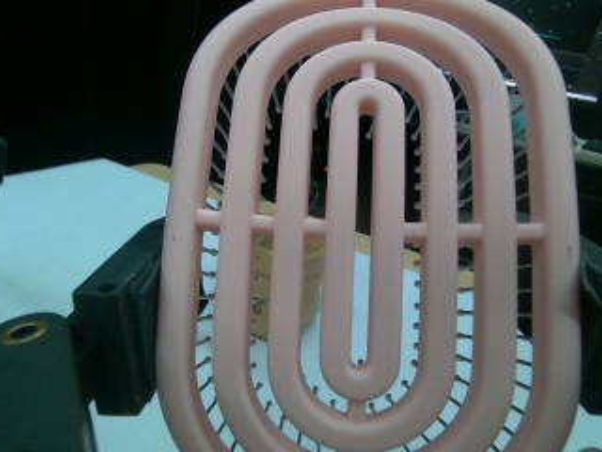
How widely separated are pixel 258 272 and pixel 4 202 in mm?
348

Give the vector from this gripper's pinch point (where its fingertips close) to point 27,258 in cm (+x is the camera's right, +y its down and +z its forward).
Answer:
(-25.3, 2.2, 25.4)

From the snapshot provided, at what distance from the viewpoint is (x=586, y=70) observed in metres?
1.333

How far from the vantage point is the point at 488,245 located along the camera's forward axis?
2.65 inches

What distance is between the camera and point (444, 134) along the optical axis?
0.232ft

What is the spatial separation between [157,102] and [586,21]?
1466 mm

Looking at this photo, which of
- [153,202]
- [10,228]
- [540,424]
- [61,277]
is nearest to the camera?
[540,424]

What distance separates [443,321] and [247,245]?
0.036 m

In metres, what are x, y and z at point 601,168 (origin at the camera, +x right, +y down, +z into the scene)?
(0.727, -0.139, 0.958)

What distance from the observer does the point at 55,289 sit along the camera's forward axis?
33.3 centimetres

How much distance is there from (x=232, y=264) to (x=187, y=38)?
1.566m

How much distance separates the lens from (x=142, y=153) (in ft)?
4.805

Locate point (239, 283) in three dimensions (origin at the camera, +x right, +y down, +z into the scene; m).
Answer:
(-0.011, 0.010, 0.074)

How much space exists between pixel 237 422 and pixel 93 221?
438 millimetres

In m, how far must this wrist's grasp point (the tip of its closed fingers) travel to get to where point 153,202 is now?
0.456

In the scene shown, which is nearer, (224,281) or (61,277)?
(224,281)

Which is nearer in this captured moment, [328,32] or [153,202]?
[328,32]

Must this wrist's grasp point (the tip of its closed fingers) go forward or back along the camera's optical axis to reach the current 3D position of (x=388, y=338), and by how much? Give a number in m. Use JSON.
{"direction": "back", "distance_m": 0.042}

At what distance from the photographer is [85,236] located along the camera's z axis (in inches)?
16.41

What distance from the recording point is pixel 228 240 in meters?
0.074

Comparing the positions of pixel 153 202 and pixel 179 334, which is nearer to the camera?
pixel 179 334

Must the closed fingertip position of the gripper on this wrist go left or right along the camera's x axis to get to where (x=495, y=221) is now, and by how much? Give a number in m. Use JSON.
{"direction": "right", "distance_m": 0.020}

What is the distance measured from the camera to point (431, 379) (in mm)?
69

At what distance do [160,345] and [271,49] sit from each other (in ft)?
0.196

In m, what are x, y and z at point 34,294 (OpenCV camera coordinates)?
(-0.206, 0.053, 0.323)

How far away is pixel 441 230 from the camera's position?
0.068 m

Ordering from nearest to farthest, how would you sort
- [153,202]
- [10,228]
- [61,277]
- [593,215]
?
[61,277] < [10,228] < [153,202] < [593,215]
